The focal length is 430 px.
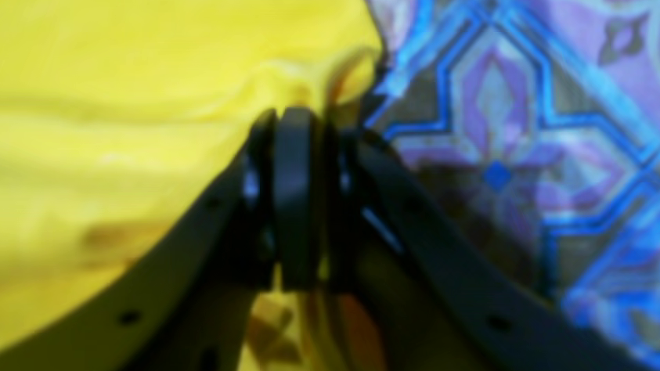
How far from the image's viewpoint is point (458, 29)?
13.5 centimetres

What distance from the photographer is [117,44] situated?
124 millimetres

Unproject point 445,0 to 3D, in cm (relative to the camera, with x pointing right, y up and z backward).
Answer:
(3.6, 5.8, -13.4)

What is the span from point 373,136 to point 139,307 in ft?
0.302

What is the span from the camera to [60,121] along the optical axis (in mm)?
123

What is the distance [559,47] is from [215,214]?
0.120 meters

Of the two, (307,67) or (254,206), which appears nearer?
(254,206)

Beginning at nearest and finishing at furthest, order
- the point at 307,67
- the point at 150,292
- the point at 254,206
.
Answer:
the point at 150,292, the point at 254,206, the point at 307,67

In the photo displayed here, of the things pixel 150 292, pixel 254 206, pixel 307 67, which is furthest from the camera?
pixel 307 67

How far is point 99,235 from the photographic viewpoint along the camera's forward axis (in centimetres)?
12.4

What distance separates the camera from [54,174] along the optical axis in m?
0.123

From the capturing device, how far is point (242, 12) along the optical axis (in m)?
0.122

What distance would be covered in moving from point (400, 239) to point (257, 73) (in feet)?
0.234

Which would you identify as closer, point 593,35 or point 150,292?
point 150,292

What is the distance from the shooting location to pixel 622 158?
0.139 meters

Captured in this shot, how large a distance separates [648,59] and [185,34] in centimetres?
14.4

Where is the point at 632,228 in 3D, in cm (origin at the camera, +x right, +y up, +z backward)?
(9.6, -1.3, -14.1)

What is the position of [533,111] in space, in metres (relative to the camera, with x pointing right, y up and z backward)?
(0.064, 0.024, -0.137)

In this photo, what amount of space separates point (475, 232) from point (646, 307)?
60mm

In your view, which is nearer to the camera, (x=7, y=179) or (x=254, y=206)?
(x=254, y=206)

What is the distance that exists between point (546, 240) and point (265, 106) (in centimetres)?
9.8

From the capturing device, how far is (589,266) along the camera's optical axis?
14.1 cm

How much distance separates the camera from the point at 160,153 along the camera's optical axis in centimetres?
12.4
